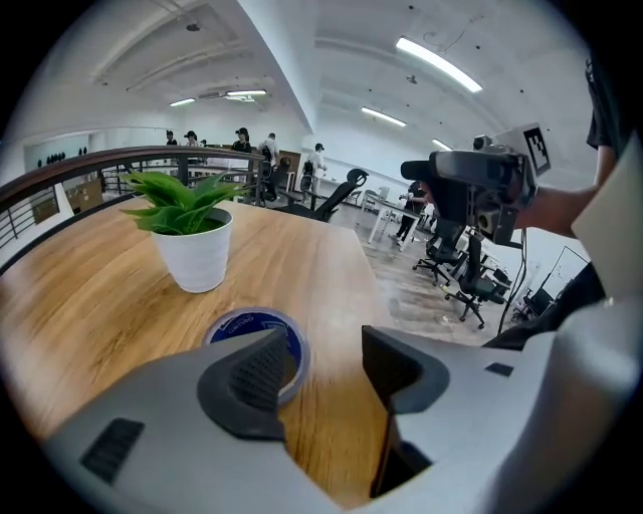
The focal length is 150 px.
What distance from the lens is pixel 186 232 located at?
14.8 cm

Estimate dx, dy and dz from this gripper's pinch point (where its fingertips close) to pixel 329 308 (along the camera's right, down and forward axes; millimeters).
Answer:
(1, 30, 114)

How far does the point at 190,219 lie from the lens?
140mm

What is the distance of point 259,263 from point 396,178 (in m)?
5.865

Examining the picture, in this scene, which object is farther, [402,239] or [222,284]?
[402,239]

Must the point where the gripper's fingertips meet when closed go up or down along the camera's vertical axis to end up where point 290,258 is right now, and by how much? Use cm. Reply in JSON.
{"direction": "up", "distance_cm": 4.5}

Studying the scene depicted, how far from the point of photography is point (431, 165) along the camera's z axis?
111mm

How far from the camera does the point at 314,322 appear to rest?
0.643 feet

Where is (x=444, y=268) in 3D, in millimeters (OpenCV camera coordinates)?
(2172, 247, 2271)

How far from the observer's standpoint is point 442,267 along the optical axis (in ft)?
7.526

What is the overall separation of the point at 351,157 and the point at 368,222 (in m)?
2.396

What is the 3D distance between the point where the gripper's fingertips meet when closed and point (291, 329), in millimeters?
47

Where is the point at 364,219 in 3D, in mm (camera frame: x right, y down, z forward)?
(1180, -1017, 4179)

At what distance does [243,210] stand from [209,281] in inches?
15.82

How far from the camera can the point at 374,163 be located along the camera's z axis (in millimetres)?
4493

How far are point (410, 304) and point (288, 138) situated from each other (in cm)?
543.4

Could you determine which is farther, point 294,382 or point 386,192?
point 386,192

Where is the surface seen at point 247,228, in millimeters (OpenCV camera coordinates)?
(-207, -73, 387)

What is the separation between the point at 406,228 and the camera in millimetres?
3060

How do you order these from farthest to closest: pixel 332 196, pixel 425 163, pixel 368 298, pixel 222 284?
pixel 332 196 > pixel 368 298 > pixel 222 284 > pixel 425 163

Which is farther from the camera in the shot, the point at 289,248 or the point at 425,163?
the point at 289,248

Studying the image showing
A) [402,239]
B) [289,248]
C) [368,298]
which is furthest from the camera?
[402,239]

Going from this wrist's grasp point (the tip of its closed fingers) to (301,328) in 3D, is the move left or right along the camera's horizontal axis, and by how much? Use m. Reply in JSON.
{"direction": "left", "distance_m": 0.035}

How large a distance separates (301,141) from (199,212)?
5434 mm

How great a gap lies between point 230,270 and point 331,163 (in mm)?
5331

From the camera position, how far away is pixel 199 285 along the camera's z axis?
16.6 cm

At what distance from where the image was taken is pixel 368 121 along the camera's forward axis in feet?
12.429
